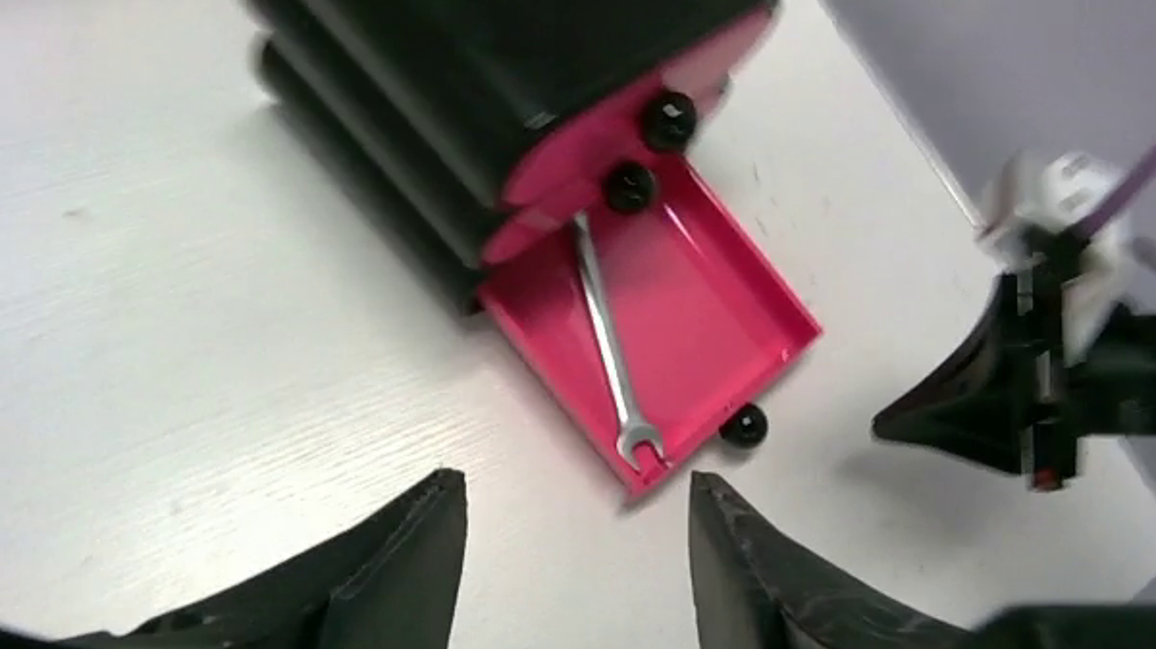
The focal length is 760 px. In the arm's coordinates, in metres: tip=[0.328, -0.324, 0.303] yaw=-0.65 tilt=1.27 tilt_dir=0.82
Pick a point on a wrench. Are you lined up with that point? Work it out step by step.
Wrench: pixel (636, 432)
Going straight down, the gripper lands at: (426, 617)
Offset right in the picture ~ 0.113 m
Offset up in the picture ~ 0.110 m
Picture right, in the arm's axes = (cos(yaw), sin(yaw)) = (cos(-0.65), sin(-0.65)) = (0.796, -0.605)
Picture up, in the arm's axes = (-sin(yaw), cos(yaw)) = (0.605, 0.796)
Move = offset right * picture right + offset up * picture up = 0.113 * (0.796, -0.605) + 0.110 * (0.605, 0.796) = (0.156, 0.019) m
Target = tip + move = (0.328, -0.324) + (0.156, 0.019) = (0.484, -0.305) m
Length of the move = sqrt(0.156**2 + 0.019**2) = 0.157 m
Lined up (within 0.02 m)? 0.157 >= 0.02, so no
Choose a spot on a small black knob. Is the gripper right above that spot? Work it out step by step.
Small black knob: pixel (630, 185)
Going straight down, the gripper lands at: (426, 617)
Offset right in the picture ~ 0.078 m
Offset up in the picture ~ 0.215 m
Picture right, in the arm's axes = (cos(yaw), sin(yaw)) = (cos(-0.65), sin(-0.65)) = (0.796, -0.605)
Picture up, in the arm's axes = (-sin(yaw), cos(yaw)) = (0.605, 0.796)
Move = offset right * picture right + offset up * picture up = 0.078 * (0.796, -0.605) + 0.215 * (0.605, 0.796) = (0.192, 0.124) m
Target = tip + move = (0.328, -0.324) + (0.192, 0.124) = (0.520, -0.200) m
Length of the move = sqrt(0.192**2 + 0.124**2) = 0.229 m
Lined up (within 0.02 m)? 0.229 >= 0.02, so no
